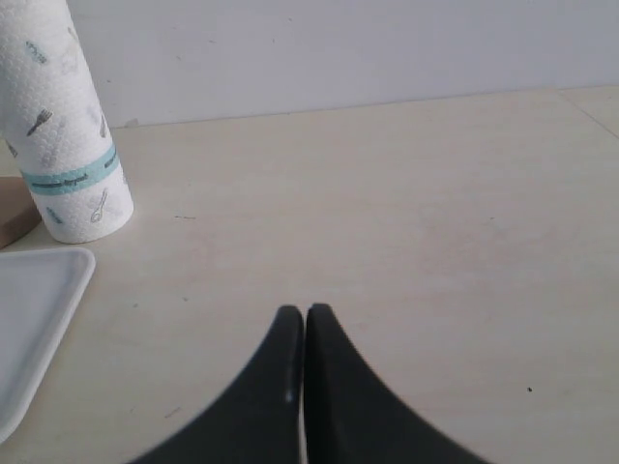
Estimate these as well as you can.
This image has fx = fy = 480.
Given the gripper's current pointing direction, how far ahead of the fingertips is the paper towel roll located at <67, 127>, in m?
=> 0.296 meters
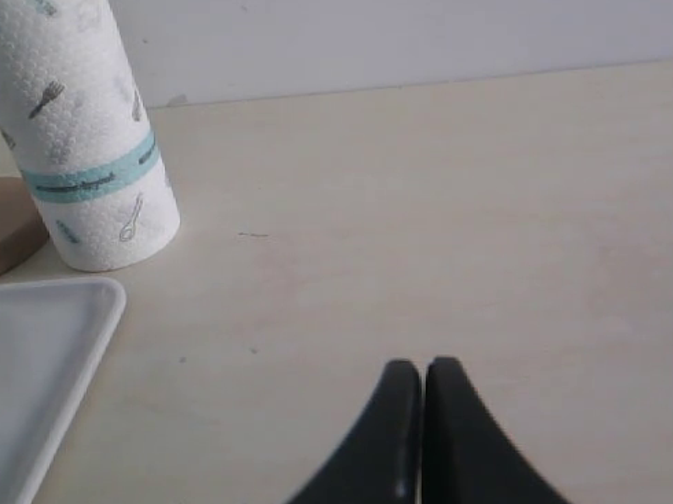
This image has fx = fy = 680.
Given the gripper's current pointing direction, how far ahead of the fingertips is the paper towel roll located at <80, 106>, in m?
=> 0.294 meters
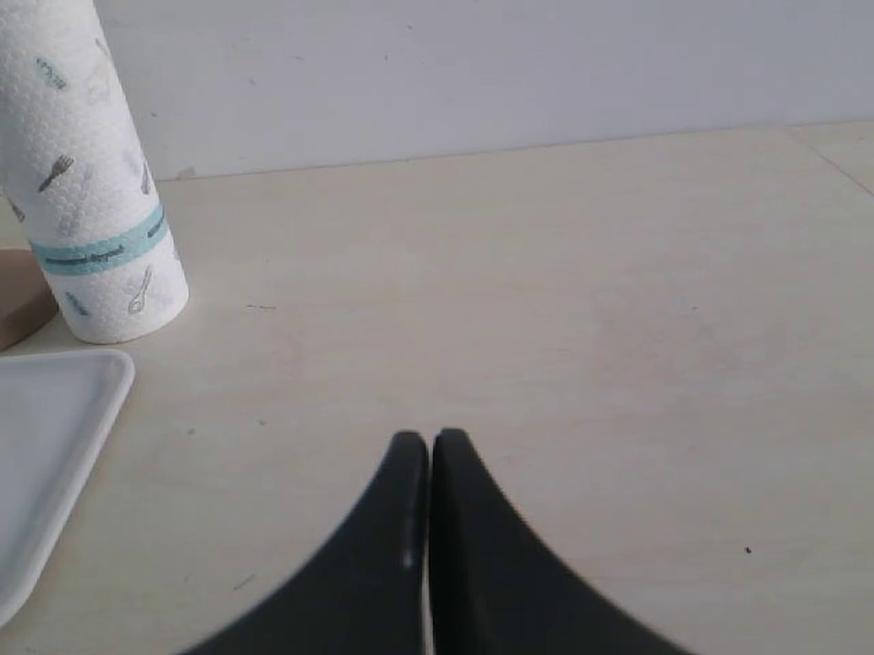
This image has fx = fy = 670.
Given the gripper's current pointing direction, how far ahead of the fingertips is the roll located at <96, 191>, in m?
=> 0.297 meters
